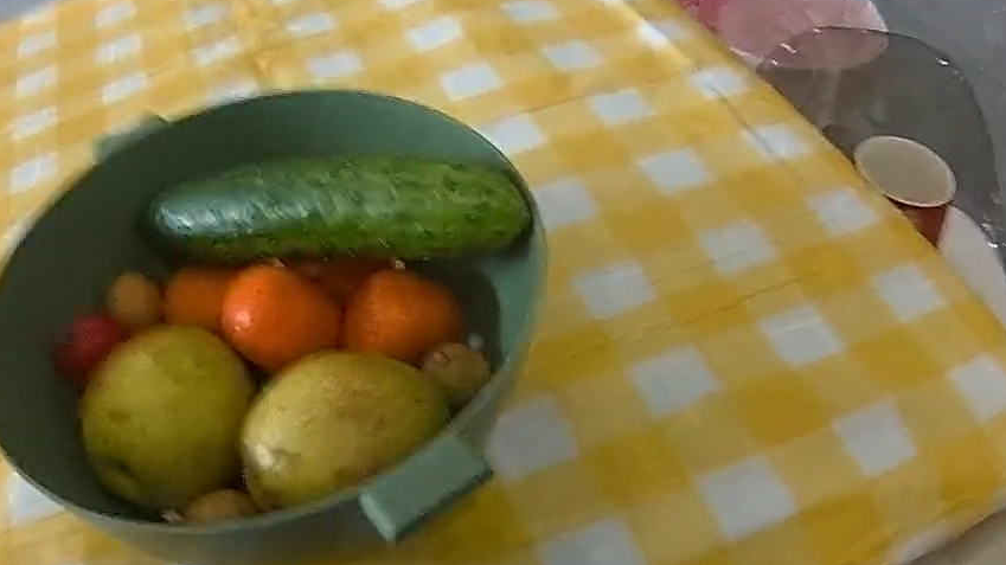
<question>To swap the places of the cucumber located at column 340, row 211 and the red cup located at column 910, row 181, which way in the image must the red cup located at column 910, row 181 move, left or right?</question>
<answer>Left.</answer>
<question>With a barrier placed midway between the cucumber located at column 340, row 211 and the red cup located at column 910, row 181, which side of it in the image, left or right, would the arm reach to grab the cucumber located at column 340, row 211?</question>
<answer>Left.</answer>
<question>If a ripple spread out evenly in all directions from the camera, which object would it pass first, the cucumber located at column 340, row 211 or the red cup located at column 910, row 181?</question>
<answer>The cucumber.</answer>
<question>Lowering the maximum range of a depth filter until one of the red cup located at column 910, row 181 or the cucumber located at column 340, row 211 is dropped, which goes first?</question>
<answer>The red cup.</answer>
